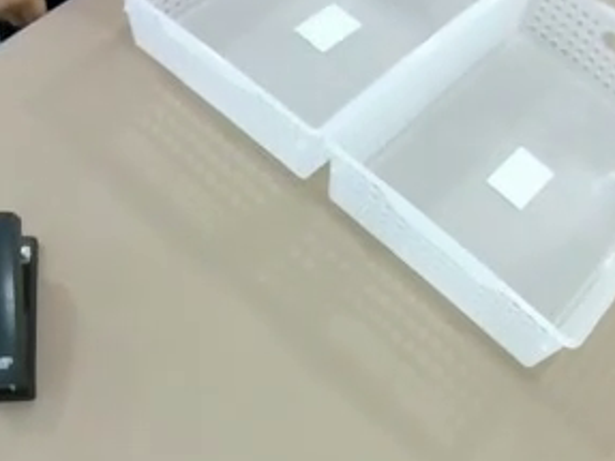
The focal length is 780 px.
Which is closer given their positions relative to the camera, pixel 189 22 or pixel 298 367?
pixel 298 367

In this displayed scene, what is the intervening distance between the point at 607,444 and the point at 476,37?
33.2 cm

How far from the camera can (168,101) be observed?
1.984 feet

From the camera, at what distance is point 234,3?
2.174 ft

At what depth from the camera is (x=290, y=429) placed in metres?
0.49

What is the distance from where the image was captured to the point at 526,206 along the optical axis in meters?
0.59

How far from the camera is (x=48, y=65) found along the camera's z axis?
0.61 metres

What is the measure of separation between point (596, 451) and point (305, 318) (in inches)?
8.91

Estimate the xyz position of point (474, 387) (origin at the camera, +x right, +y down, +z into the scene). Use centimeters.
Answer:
(11.5, 10.6, 51.8)

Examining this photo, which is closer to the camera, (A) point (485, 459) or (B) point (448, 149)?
(A) point (485, 459)

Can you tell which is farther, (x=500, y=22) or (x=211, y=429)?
(x=500, y=22)

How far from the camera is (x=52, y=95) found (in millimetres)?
596

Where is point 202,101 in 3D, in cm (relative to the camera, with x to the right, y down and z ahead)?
(-8.2, -10.3, 60.9)

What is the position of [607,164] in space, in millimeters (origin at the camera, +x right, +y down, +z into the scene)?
(254, -59, 626)

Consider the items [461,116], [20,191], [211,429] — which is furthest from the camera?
[461,116]

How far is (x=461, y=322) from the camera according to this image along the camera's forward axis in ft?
1.77

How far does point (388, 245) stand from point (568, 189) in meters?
0.17

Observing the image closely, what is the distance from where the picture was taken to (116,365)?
0.49m

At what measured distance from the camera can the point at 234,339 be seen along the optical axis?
51.4cm

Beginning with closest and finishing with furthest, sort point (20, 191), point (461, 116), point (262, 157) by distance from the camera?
point (20, 191), point (262, 157), point (461, 116)

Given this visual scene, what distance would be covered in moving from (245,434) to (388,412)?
96 mm

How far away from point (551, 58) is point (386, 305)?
0.984 ft

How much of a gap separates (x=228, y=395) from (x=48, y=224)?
182 mm
